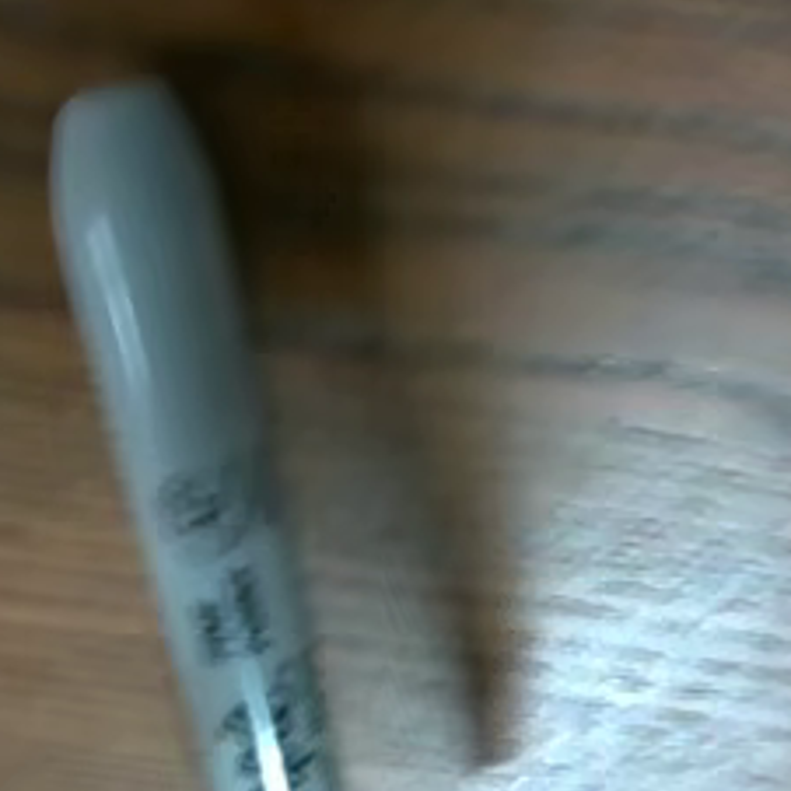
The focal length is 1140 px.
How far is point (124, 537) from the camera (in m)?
0.095
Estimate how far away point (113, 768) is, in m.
0.106
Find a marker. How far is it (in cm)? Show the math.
Pixel: (218, 621)
Opposite edges: (164, 621), (300, 588)
Size in the image = √((300 − 164)² + (621 − 588)²) = 140 px
Actual size ≈ 1.1 cm
Depth = focal length × actual size / size in the image = 1140 × 1.1 / 140 = 9.0 cm
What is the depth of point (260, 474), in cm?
8.4
